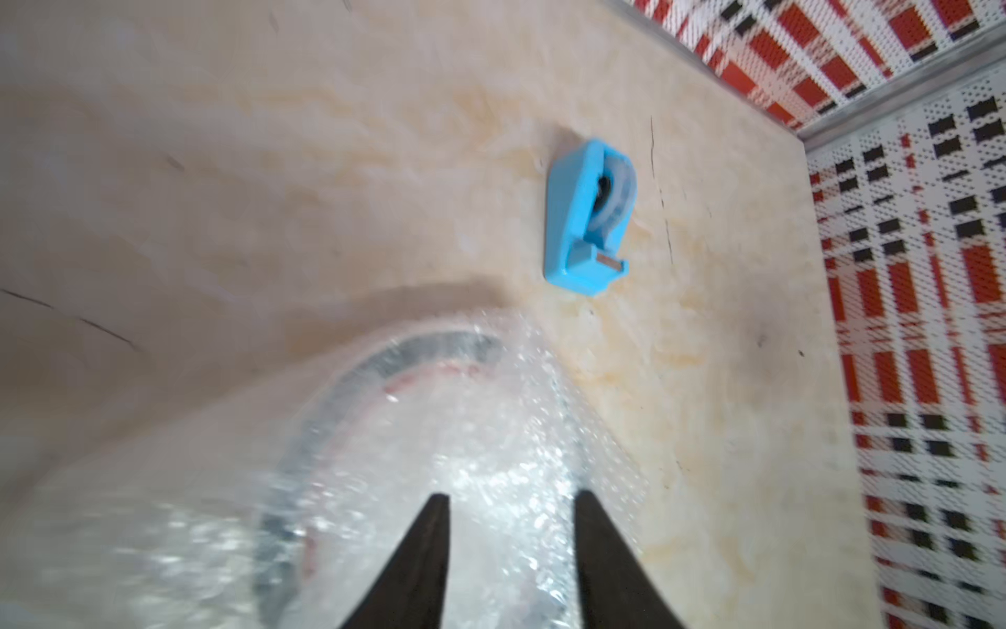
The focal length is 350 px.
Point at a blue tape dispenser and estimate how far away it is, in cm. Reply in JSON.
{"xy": [592, 180], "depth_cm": 25.0}
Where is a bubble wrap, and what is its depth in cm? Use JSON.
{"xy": [249, 531], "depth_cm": 15.3}
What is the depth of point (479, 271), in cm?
23.5
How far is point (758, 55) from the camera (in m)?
0.471
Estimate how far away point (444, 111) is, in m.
0.243
